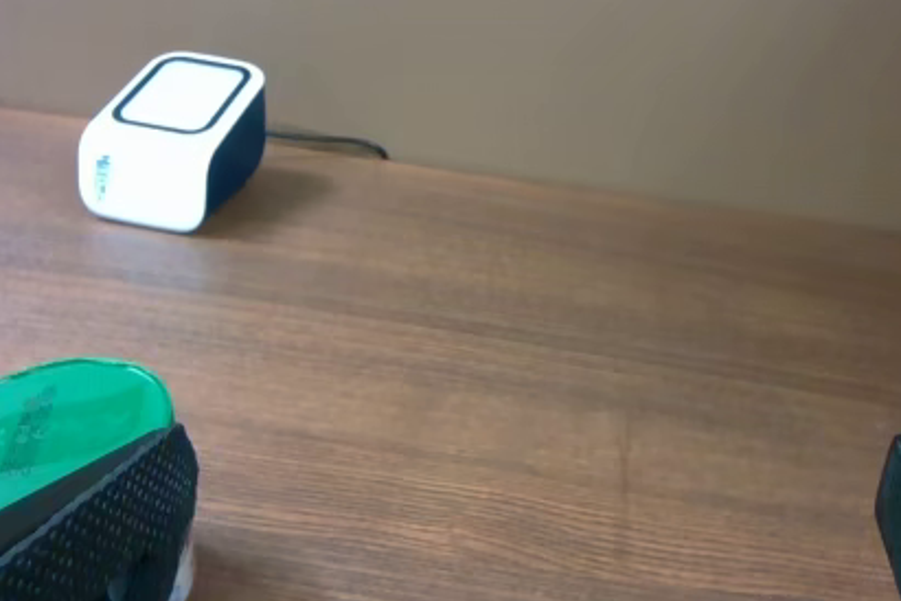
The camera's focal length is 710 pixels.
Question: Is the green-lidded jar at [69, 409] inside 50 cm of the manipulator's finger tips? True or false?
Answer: True.

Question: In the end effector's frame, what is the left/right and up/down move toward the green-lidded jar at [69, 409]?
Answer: Left: 14.8 cm and down: 7.9 cm.

